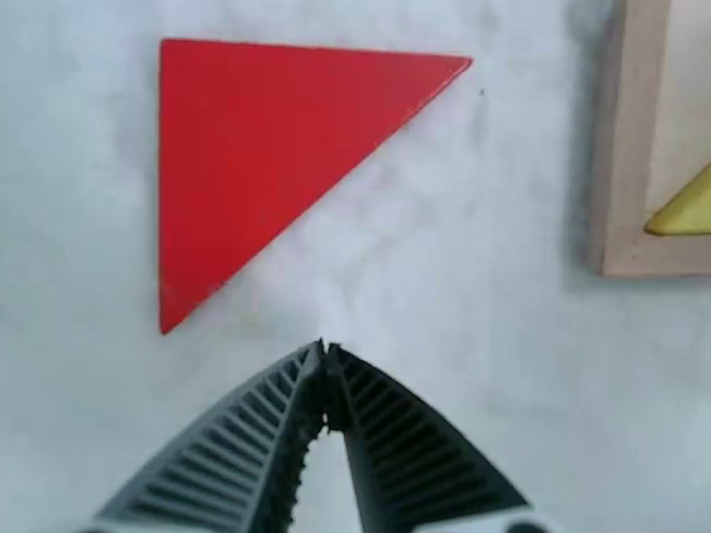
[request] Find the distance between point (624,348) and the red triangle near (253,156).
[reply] Approximately 10.3 centimetres
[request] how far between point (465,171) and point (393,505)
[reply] Approximately 7.8 centimetres
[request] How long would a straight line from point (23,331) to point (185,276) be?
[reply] Approximately 4.4 centimetres
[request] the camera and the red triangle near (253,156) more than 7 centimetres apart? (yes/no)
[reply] Yes
